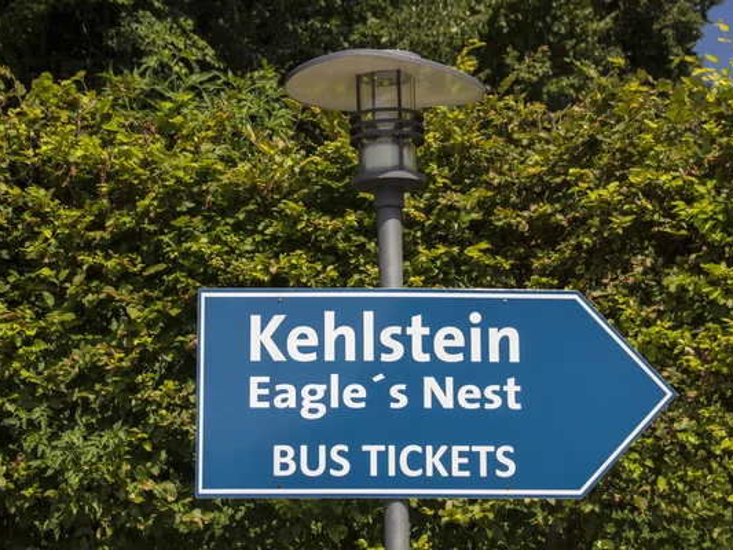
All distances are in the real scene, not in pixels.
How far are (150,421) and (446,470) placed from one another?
7.25ft

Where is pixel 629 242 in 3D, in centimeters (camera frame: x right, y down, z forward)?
(113, -14, 441)

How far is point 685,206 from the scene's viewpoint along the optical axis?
418 cm

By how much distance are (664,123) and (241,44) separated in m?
8.52

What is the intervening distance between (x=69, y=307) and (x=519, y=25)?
489 inches

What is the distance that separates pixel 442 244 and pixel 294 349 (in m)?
2.14

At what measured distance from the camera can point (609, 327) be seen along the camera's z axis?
8.56ft

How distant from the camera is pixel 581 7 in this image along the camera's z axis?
15.6 meters

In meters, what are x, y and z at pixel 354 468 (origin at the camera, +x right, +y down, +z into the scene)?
(-0.03, 0.45, 2.41)

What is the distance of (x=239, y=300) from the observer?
98.8 inches

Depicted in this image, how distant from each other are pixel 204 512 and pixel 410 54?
7.73 feet

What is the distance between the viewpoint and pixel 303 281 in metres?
4.40

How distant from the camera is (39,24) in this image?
1131 cm

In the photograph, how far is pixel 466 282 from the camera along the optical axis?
4490 mm

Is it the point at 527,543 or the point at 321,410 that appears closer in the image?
the point at 321,410

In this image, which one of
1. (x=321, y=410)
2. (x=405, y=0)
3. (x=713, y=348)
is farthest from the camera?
(x=405, y=0)

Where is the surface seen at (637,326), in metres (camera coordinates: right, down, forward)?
(1.12, 0.21, 4.22)

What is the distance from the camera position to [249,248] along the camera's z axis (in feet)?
14.7

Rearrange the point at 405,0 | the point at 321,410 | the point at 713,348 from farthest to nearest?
1. the point at 405,0
2. the point at 713,348
3. the point at 321,410

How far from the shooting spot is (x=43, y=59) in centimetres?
1204

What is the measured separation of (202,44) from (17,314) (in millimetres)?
6710

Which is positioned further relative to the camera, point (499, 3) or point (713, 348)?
point (499, 3)
